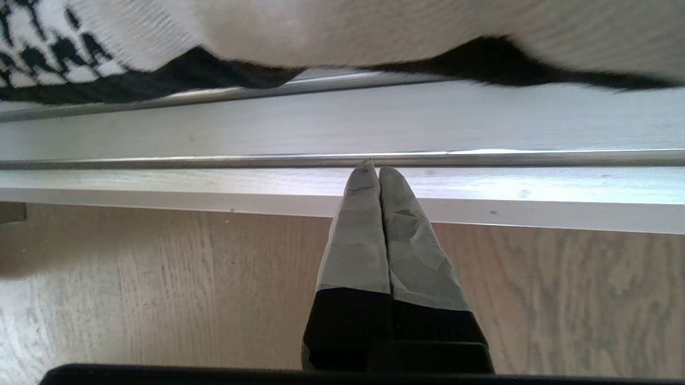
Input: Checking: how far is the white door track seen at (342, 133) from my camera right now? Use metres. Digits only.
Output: 0.174
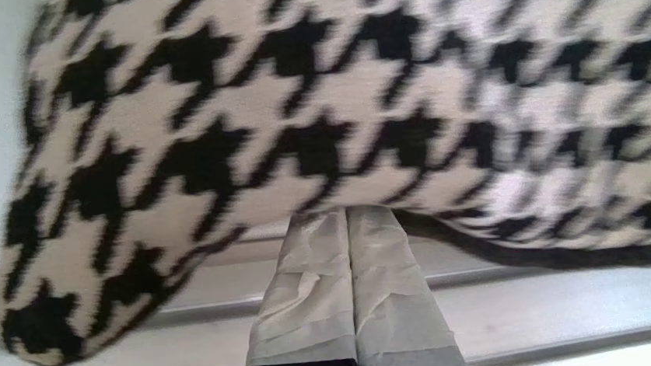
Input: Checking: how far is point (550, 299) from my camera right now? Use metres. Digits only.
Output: 0.255
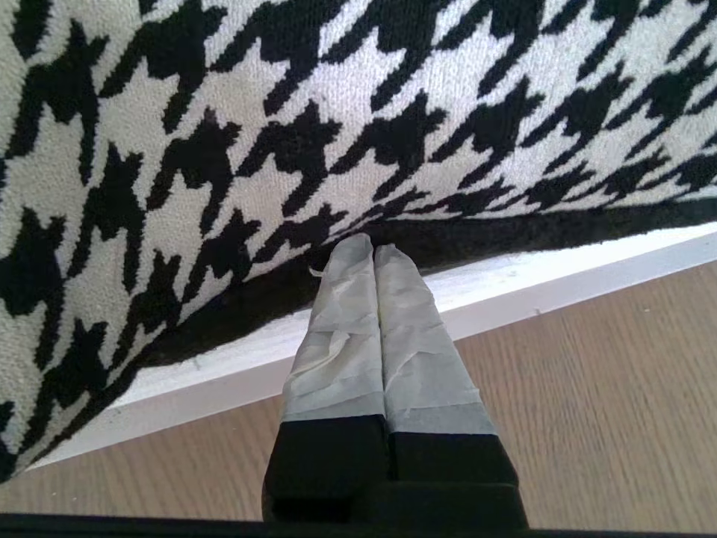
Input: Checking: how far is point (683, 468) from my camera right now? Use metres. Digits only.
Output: 0.293
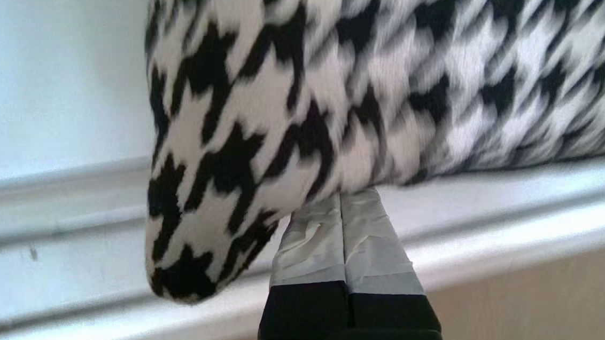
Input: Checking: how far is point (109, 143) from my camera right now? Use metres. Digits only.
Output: 0.168
